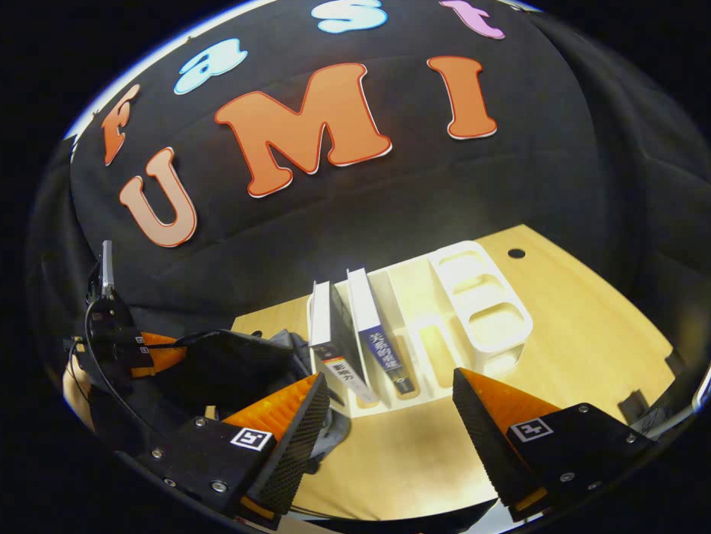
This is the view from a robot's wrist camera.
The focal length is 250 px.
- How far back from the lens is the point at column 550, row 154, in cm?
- approx. 45.0 centimetres
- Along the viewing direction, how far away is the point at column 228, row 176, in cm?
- approx. 46.2 centimetres
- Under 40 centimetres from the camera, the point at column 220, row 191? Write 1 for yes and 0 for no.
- 0
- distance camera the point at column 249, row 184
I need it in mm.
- approx. 484 millimetres
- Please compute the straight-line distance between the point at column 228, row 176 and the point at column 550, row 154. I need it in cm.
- approx. 85.1 centimetres
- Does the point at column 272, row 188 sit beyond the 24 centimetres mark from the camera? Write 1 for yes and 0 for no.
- 1
